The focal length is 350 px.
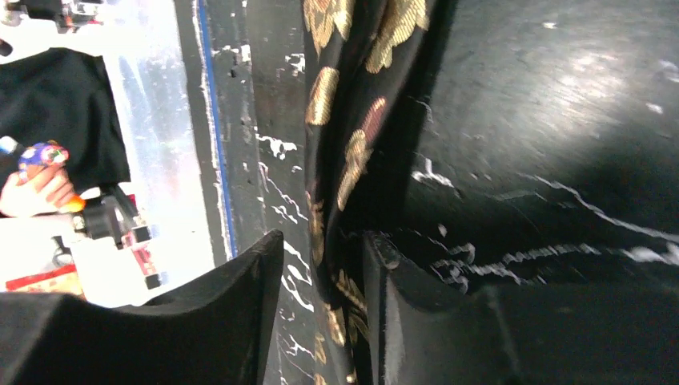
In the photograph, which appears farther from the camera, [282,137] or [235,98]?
[235,98]

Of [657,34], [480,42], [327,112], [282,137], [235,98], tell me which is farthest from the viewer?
[235,98]

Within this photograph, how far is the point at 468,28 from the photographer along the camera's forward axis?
0.099m

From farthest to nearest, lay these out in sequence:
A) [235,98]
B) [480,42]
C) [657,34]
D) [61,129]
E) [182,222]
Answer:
[61,129] > [182,222] > [235,98] > [480,42] > [657,34]

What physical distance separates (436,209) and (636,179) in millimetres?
57

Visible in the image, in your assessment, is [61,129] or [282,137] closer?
[282,137]

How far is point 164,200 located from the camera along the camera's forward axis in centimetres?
48.6

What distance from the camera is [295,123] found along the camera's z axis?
180mm

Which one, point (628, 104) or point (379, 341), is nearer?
point (628, 104)

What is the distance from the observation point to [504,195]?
0.334ft

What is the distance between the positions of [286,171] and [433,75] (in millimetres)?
110

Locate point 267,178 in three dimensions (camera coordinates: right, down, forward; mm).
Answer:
(-46, -11, 221)

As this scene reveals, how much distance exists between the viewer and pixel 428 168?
0.396 feet

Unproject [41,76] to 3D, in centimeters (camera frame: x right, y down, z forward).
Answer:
(-79.4, -31.7, 91.3)

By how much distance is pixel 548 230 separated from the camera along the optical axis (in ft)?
0.310

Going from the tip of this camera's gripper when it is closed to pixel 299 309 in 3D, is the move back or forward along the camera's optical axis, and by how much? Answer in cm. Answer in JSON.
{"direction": "forward", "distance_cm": 7.7}

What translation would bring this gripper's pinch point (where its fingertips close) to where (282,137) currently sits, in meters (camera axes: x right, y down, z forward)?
(-0.025, -0.050, 0.045)

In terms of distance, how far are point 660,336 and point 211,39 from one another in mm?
270

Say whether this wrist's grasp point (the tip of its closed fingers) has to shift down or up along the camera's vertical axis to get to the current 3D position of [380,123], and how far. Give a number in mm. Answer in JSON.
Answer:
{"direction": "up", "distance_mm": 42}

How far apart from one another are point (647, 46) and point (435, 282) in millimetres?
68

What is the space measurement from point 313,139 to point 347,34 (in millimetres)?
39

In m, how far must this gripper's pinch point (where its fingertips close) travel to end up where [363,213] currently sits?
0.021

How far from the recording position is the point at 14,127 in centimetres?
87.2

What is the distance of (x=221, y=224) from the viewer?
310 millimetres

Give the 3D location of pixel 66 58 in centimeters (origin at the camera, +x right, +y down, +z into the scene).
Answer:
(-75.4, -37.7, 94.4)

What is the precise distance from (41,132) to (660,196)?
3.943ft

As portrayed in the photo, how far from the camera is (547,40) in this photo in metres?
0.084
